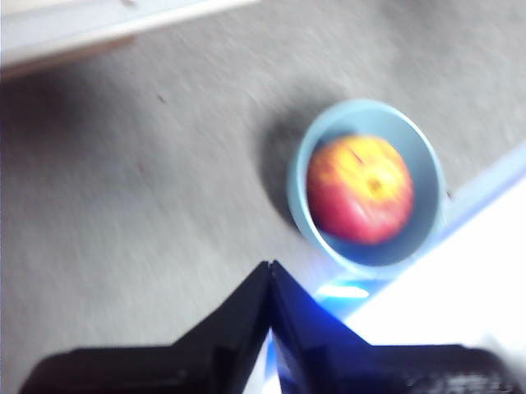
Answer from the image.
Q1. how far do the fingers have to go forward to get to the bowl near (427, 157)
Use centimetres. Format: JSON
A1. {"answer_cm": 17.1}

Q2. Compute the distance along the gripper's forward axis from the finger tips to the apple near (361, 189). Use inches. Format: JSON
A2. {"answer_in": 4.7}

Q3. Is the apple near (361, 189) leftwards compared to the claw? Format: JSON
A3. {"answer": false}

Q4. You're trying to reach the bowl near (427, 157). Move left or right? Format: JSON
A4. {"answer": "right"}

